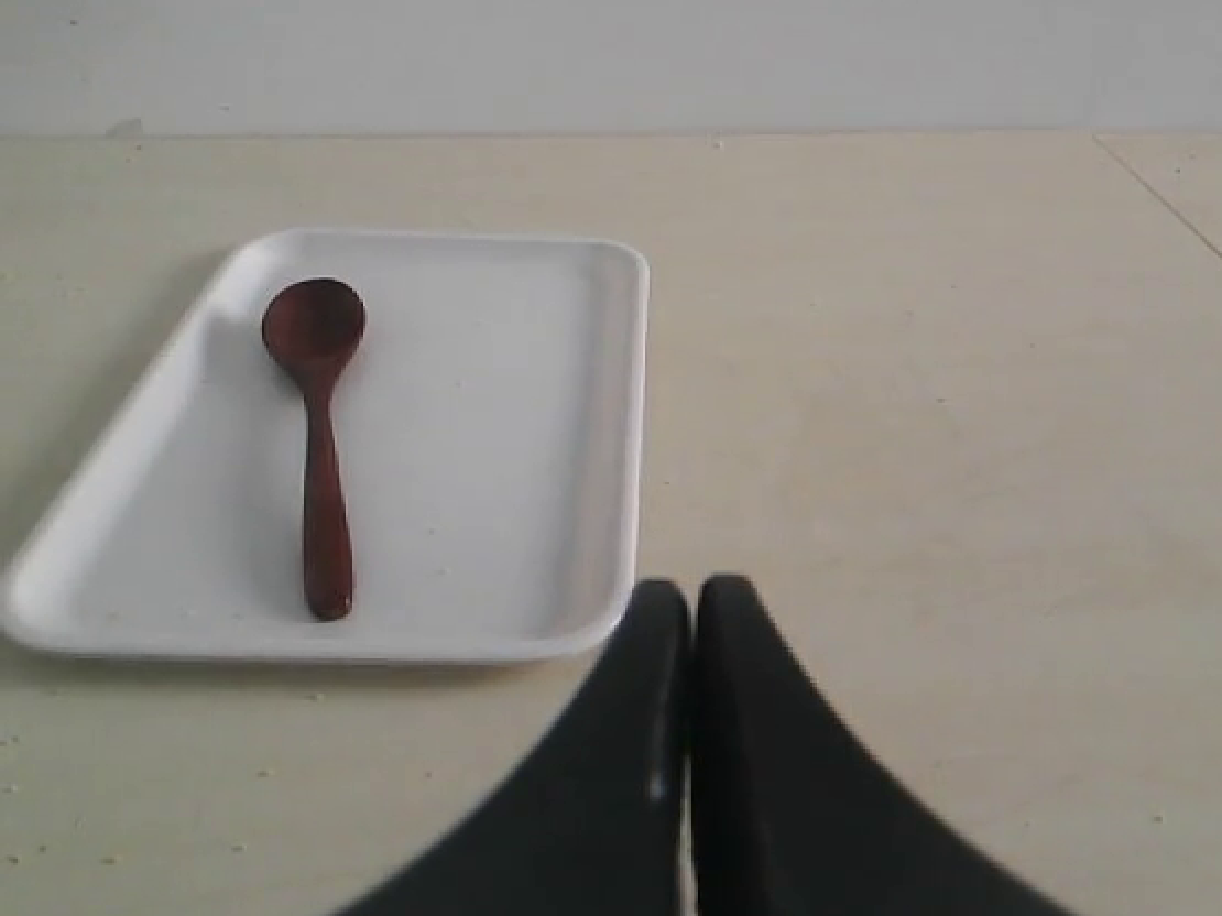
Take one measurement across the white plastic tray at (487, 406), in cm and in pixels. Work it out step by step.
Actual size ≈ 19.6 cm
Opposite edges: (102, 439), (639, 455)
Apparent size = √((639 - 102)² + (455 - 439)²) = 537 px
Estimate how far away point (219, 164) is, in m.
0.606
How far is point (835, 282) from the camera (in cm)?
53.6
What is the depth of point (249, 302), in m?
0.491
